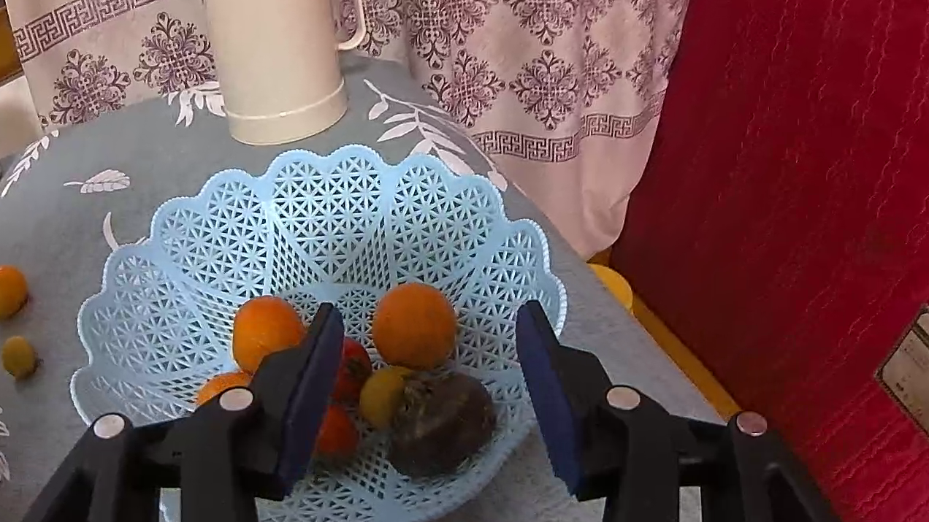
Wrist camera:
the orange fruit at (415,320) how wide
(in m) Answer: About 0.035 meters, judging by the image.
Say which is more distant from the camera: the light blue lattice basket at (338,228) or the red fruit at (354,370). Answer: It would be the light blue lattice basket.
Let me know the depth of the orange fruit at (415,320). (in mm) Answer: Estimated at 181 millimeters.
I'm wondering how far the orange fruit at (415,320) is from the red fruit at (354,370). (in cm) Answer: I'd say 3.3 centimeters.
